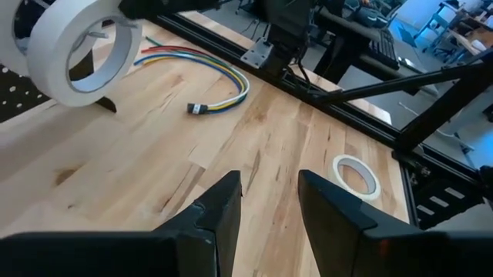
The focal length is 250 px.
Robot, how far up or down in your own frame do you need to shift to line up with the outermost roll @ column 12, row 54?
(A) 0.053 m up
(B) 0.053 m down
(A) 0.053 m up
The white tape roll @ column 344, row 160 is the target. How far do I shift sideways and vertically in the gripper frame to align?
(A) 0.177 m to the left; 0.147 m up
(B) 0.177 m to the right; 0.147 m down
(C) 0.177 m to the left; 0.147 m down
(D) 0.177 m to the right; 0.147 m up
(B) 0.177 m to the right; 0.147 m down
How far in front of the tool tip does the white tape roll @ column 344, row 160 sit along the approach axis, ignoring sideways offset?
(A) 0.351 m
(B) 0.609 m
(A) 0.351 m
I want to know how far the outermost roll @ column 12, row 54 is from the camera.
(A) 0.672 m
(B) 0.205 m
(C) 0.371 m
(B) 0.205 m
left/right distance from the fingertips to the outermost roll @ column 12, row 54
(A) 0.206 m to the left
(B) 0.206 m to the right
(A) 0.206 m to the left
